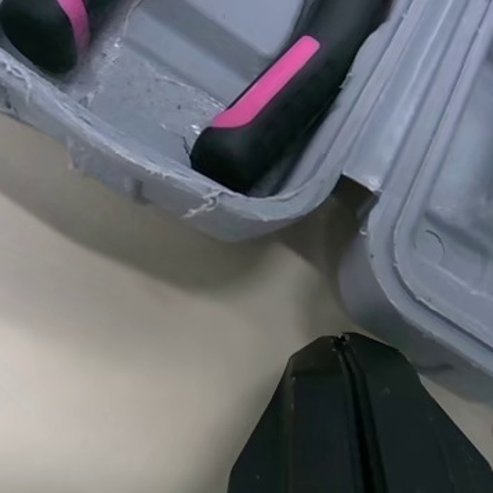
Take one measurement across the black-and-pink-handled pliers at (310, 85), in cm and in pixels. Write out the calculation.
Physical size ≈ 1.2 cm
Endpoints: (277, 59), (331, 101)
Size in the image = sqrt((331 - 277)^2 + (101 - 59)^2) = 68 px
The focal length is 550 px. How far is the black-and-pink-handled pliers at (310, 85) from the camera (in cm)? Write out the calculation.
Depth = focal length * physical size / size in the image = 550 * 1.2 / 68 = 9.7 cm
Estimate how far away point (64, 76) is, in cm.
9.0
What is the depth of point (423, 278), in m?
0.088
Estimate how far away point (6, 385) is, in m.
0.083
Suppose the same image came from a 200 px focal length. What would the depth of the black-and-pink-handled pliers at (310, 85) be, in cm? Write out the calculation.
Depth = focal length * physical size / size in the image = 200 * 1.2 / 68 = 3.5 cm
